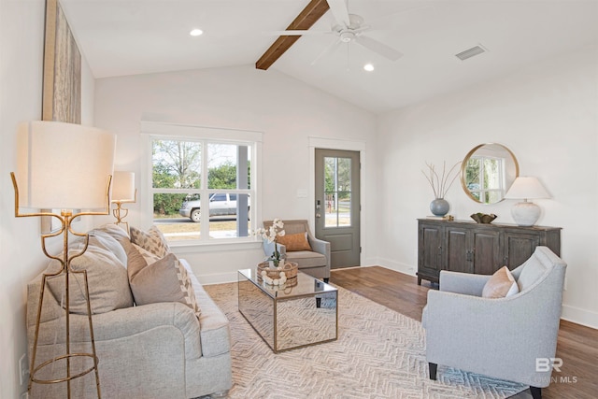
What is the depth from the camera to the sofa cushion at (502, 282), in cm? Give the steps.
Edges: (482, 289), (518, 289)
Real span parallel to the image plane ~ 24.2 cm
Span in the image = 518 - 482 = 36 px
Focal length ~ 340 px
Distance from the camera = focal length * real span / span in the image = 340 * 24.2 / 36 = 228.6 cm
